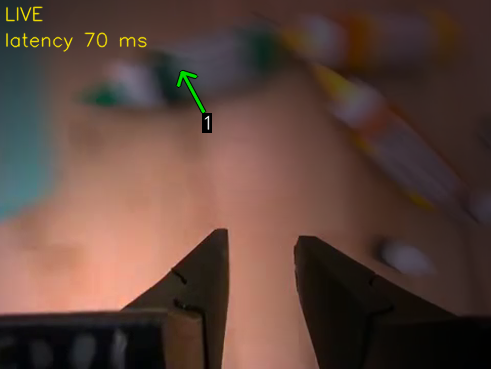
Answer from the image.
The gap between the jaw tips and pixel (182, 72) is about 12 centimeters.
